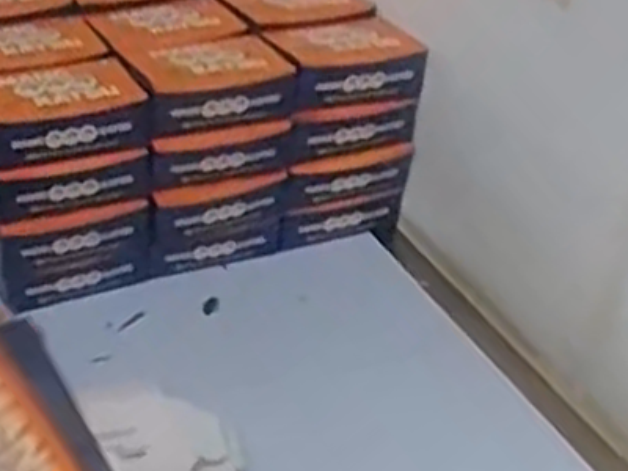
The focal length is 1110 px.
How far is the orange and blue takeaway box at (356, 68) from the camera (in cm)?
138.0
